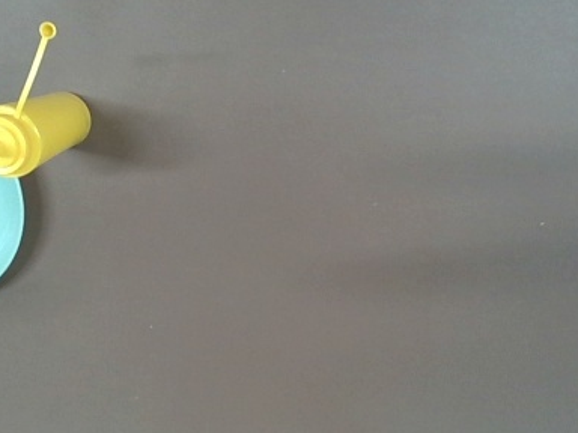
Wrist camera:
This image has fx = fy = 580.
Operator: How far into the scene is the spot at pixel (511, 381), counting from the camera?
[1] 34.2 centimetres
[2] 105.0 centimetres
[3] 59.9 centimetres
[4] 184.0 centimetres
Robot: 3
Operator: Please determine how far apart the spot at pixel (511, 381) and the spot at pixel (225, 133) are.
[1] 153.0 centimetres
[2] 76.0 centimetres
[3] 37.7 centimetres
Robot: 3
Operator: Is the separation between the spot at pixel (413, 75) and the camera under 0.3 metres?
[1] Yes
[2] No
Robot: 2
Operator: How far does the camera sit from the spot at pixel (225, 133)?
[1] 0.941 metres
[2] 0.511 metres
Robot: 2
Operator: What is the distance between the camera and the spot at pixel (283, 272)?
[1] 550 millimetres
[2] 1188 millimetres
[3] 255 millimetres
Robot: 1
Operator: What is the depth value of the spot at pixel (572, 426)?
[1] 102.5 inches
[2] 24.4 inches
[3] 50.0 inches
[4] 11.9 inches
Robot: 2
